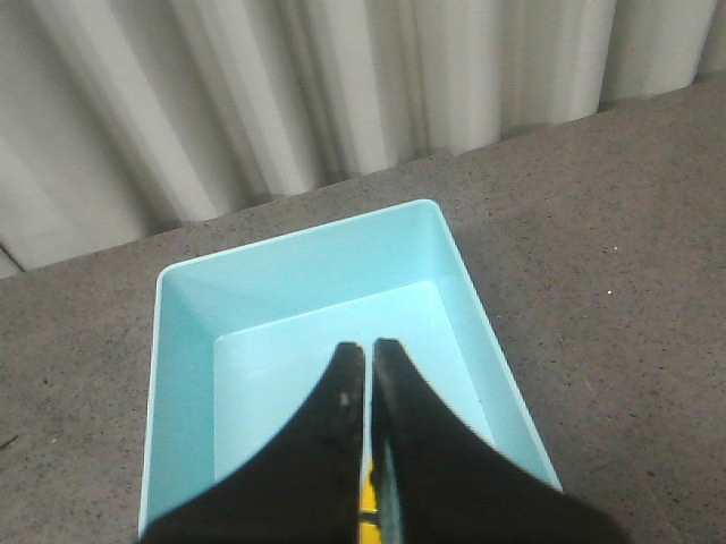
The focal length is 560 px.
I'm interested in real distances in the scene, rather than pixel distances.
Question: Give an estimate of the distance between pixel 497,348 and pixel 398,415. No need to be exact.
Answer: Roughly 299 mm.

Question: How far into the scene is pixel 258,478, counting from the camera? No need to be exact.
Answer: That's 63 mm.

Question: What is the true 3D distance from pixel 707,479 to pixel 258,478? No need to be exact.
Answer: It's about 437 mm.

Question: what's the real distance pixel 92,440 to pixel 604,501
No need to be exact.
Answer: Close to 411 mm.

Question: How far away does pixel 497,348 sit from the point where this was shot? No need to be exact.
Answer: 365 mm from the camera.

Question: Please report how much more distance separates the camera from pixel 92,440 than from pixel 604,501. No need to be exact.
Answer: Roughly 89 mm.

Question: what depth is pixel 398,415 at
No need to be exact.
Answer: The camera is 80 mm from pixel 398,415.

